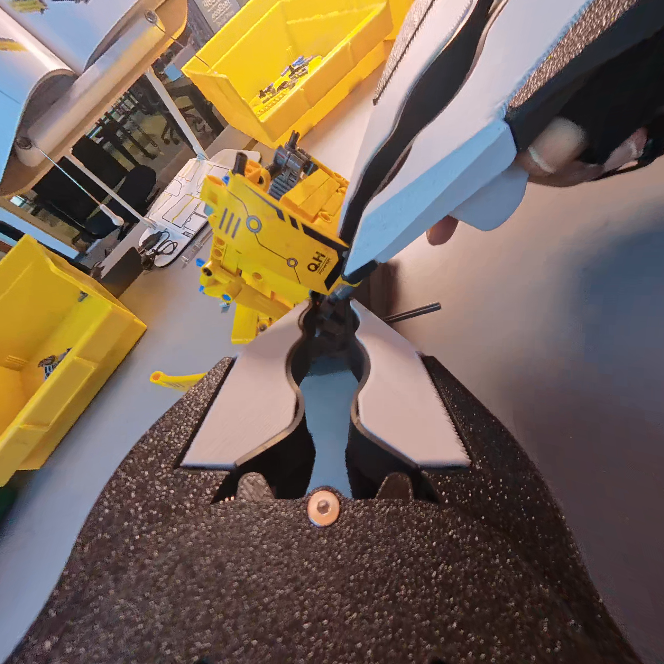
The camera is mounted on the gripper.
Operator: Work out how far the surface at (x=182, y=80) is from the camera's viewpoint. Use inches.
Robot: 56.3 inches
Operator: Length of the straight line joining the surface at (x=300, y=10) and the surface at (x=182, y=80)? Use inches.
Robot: 56.8 inches
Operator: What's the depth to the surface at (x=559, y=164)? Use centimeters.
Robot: 8.6 centimeters
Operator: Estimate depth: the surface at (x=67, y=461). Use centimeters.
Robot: 28.9 centimeters
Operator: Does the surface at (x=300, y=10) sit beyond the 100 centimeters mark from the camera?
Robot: no
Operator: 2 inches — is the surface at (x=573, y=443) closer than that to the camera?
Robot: no
